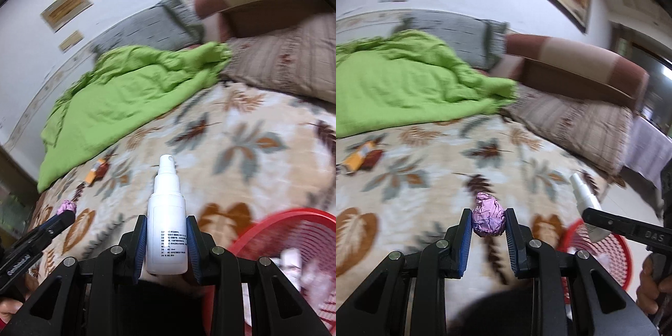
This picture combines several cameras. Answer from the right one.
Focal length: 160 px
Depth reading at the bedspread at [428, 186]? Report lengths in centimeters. The camera is 28.9 centimeters from the bedspread at [428, 186].
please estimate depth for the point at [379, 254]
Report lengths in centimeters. Somewhere near 15.1 centimeters.
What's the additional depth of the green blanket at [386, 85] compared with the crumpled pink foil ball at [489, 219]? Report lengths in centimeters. Something like 32.4 centimeters.
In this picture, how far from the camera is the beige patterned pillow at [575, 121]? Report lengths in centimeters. Close to 59.9 centimeters.
